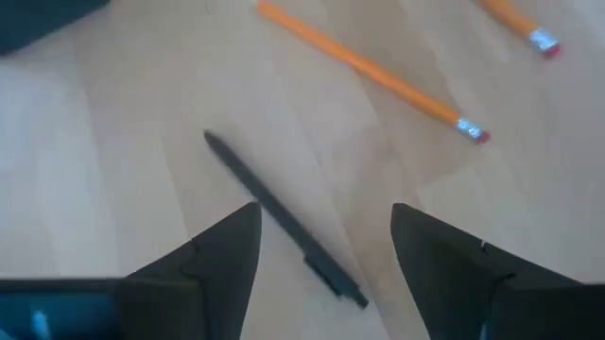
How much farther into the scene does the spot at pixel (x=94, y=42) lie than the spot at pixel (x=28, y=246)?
34 mm.
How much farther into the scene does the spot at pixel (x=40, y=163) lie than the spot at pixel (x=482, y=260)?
155 mm.
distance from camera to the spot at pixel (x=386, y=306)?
173 mm.
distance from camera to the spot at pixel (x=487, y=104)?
192 mm.
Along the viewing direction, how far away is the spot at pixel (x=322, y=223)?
187 mm.
